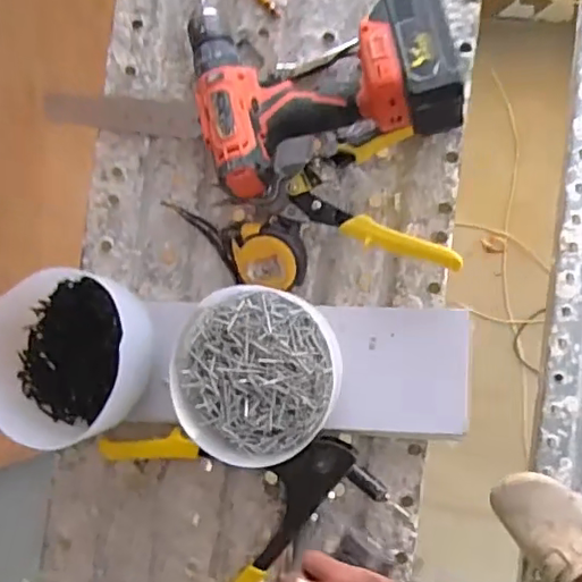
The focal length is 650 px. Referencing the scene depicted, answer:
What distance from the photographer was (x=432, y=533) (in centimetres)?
233.5

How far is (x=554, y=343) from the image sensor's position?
101.6cm

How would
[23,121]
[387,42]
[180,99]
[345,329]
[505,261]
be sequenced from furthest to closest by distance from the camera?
[505,261] → [23,121] → [180,99] → [345,329] → [387,42]

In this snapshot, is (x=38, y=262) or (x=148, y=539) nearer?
(x=148, y=539)

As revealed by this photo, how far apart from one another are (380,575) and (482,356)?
1.846 meters

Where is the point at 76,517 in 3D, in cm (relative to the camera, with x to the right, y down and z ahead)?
(-22.1, 23.3, 66.6)

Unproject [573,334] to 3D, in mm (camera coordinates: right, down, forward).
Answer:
(443, 68, 1007)

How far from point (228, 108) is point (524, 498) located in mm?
741

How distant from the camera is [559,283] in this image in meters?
1.014

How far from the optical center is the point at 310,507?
2.020 ft

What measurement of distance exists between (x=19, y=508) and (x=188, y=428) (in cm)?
57.6

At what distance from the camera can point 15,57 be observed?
800 mm

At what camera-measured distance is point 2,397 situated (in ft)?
1.934

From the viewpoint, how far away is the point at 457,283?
2.253 meters

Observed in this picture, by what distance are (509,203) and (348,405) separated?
184.9 cm

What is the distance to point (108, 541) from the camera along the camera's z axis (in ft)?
2.202

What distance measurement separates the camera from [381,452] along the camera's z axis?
0.626 metres

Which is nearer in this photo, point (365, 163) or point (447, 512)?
point (365, 163)

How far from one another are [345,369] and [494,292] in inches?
68.41

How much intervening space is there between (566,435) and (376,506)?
51.6cm

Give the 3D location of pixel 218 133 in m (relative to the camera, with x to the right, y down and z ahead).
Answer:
(-0.066, -0.143, 0.586)

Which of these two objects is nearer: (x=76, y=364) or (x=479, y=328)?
(x=76, y=364)

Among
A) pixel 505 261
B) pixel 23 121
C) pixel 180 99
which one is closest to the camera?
pixel 180 99
